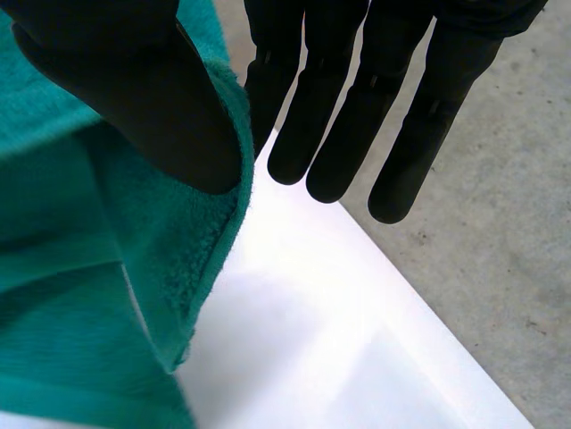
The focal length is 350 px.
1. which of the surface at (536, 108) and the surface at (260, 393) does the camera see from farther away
the surface at (536, 108)
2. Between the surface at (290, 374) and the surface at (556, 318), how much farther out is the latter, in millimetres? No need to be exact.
196 mm
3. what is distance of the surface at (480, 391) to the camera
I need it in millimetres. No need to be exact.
513 mm
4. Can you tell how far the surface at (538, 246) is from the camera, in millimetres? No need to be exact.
519 mm
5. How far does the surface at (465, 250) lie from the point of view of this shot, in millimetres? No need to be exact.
577 mm
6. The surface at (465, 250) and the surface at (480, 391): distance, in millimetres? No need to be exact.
211 mm
